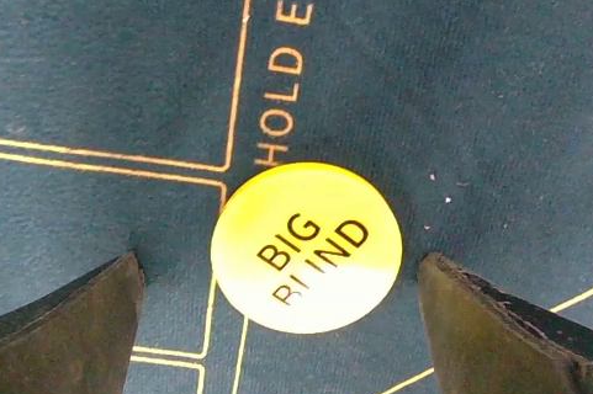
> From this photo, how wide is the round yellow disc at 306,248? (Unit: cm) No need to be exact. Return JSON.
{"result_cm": 5}
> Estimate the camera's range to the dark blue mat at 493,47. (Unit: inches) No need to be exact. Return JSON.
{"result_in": 5}
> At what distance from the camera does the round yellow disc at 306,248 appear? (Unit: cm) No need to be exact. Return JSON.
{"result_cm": 14}
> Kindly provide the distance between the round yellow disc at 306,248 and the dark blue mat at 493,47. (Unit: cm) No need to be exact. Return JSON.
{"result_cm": 7}
